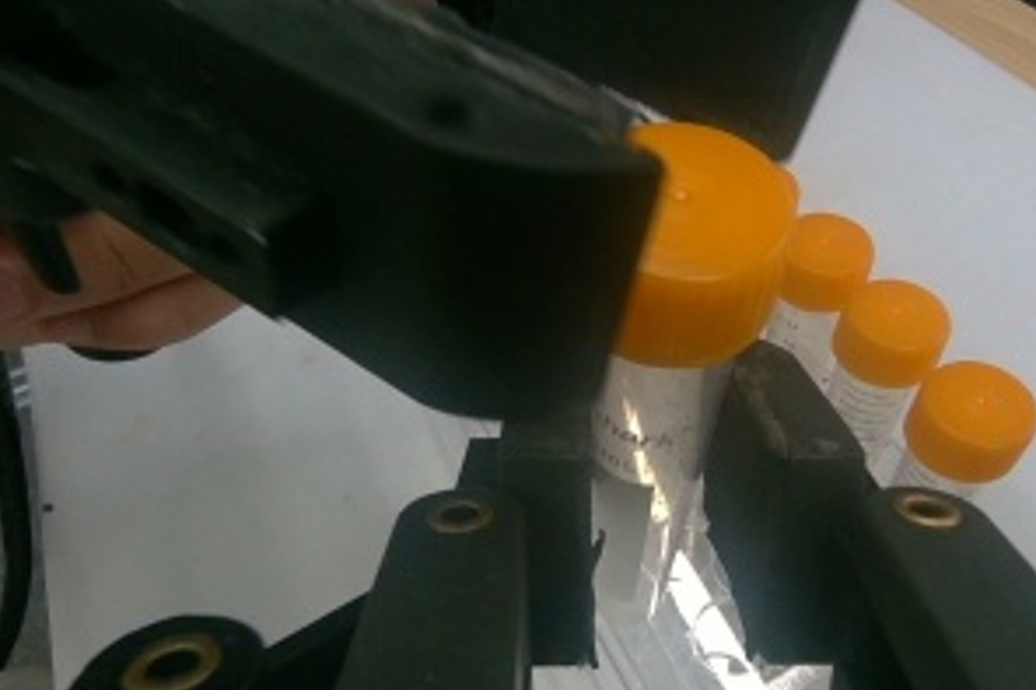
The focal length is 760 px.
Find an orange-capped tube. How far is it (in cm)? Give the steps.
Position in the image: (890, 334)
Edges: (836, 334), (915, 385)
Span in the image = √((915 − 836)² + (385 − 334)²) = 94 px
Actual span ≈ 1.8 cm
Distance = focal length × actual span ÷ span in the image = 760 × 1.8 ÷ 94 = 14.6 cm
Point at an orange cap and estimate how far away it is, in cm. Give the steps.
Position in the image: (974, 415)
Edges: (944, 475), (997, 368)
Span in the image = √((997 − 944)² + (475 − 368)²) = 119 px
Actual span ≈ 2.2 cm
Distance = focal length × actual span ÷ span in the image = 760 × 2.2 ÷ 119 = 14.1 cm
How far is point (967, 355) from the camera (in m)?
0.296
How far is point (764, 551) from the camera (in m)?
0.081
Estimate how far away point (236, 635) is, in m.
0.061
